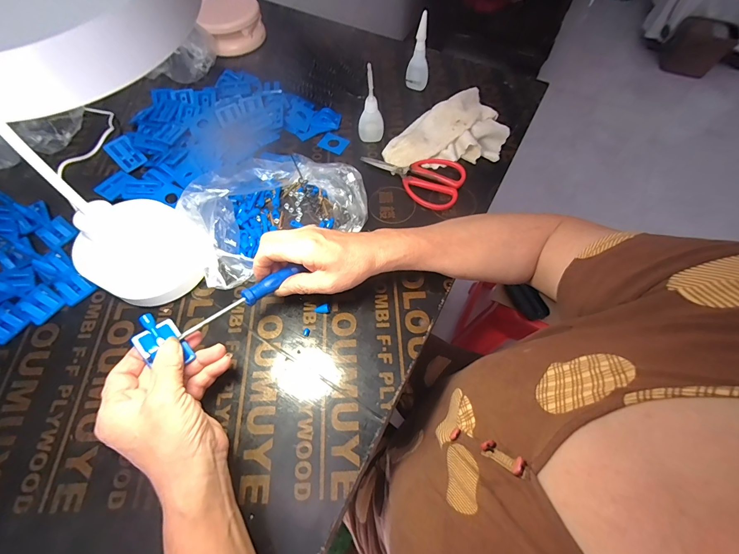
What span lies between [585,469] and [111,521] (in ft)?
1.224

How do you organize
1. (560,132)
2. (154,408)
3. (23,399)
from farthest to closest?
(560,132), (23,399), (154,408)

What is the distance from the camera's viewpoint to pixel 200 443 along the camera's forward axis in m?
0.251

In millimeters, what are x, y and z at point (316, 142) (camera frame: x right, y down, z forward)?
(-81, -206, 505)

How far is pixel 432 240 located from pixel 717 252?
0.214 metres

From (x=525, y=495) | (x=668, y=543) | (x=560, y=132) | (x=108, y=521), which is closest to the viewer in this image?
(x=668, y=543)

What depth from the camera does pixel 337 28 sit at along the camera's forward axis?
635 mm

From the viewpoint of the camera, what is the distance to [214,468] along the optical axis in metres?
0.253

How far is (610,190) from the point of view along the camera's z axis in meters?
1.577

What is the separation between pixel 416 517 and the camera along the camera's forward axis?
24.4 centimetres

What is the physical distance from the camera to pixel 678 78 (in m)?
1.844

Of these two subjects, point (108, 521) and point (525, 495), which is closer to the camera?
point (525, 495)

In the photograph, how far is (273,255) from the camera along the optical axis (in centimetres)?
32.0

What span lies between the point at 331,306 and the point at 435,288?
125mm

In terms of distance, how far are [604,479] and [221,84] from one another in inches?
27.07

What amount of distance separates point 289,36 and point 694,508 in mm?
795

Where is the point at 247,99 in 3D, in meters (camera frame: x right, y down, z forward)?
(-0.193, -0.280, 0.520)

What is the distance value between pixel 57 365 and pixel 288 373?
24.8 cm

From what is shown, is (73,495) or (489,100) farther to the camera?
(489,100)

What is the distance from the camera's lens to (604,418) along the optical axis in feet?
0.632

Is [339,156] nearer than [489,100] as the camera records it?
Yes

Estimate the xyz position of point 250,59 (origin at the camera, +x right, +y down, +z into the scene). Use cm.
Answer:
(-21.8, -40.1, 60.8)

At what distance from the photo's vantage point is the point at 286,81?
1.835ft
